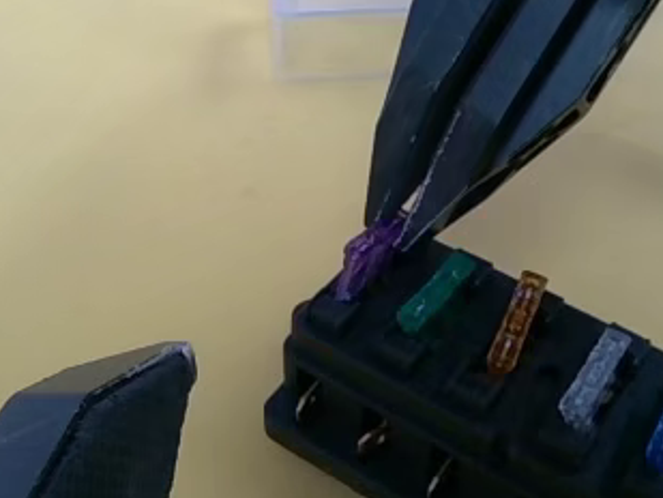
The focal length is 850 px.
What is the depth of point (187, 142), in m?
0.231
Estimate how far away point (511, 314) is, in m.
0.154
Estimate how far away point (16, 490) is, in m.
0.065
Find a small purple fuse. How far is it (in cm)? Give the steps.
Position in the image: (370, 250)
Edges: (334, 290), (405, 212)
Apparent size = sqrt((405 - 334)**2 + (290 - 212)**2) = 105 px
Real size ~ 2.1 cm
Depth = focal length * real size / apparent size = 850 * 2.1 / 105 = 17.0 cm
